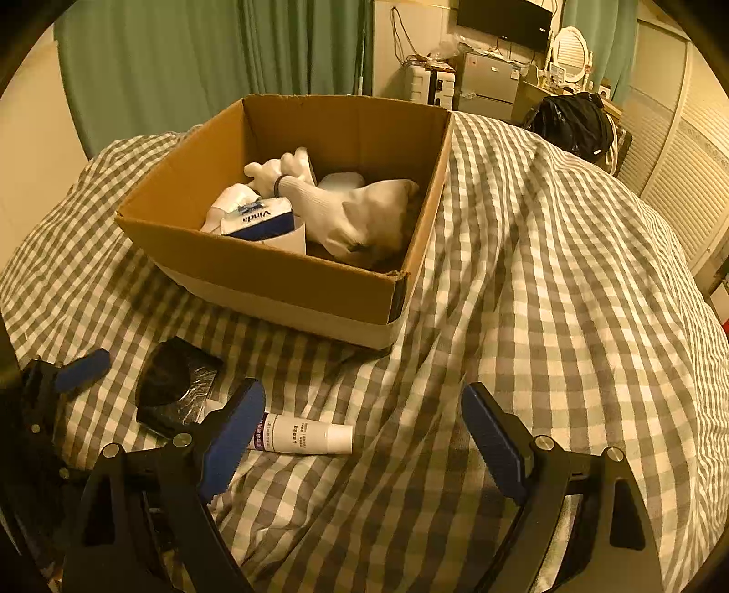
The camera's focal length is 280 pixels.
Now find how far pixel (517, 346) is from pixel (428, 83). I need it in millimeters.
1725 millimeters
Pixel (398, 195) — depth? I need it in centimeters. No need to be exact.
19 centimeters
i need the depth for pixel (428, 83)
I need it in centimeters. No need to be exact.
122 centimeters
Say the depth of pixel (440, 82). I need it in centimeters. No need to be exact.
121 centimeters
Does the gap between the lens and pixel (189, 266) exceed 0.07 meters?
yes
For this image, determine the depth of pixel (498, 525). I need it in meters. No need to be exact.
0.07 meters
